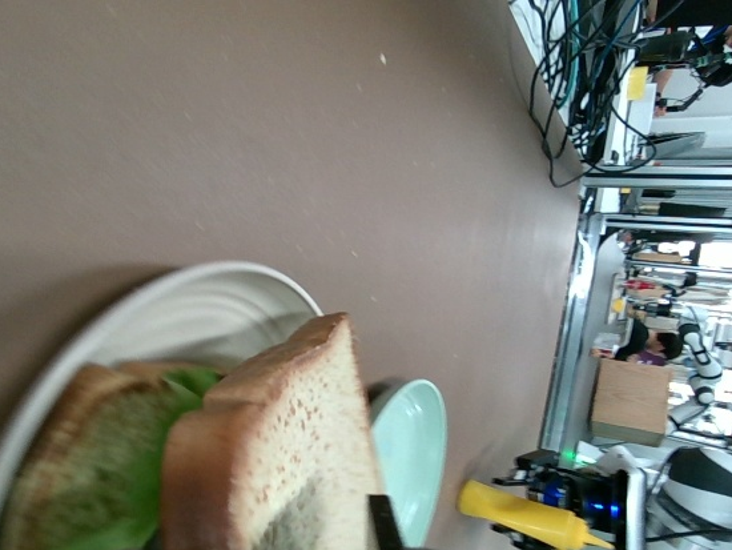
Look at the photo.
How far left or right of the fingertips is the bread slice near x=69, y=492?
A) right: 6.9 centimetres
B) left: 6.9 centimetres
B
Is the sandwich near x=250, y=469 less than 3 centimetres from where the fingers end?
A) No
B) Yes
A
